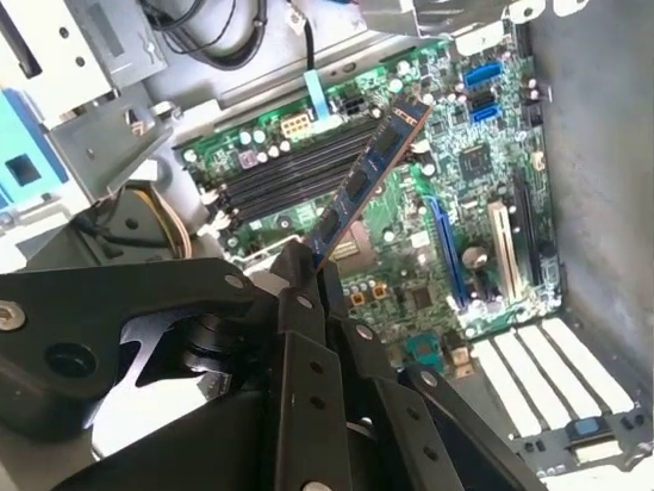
The physical width of the small square chip located at column 477, row 157 comes out to 0.022 m.
The distance of the motherboard located at column 448, row 259 from the small square chip located at column 477, row 157 is about 0.079 m.
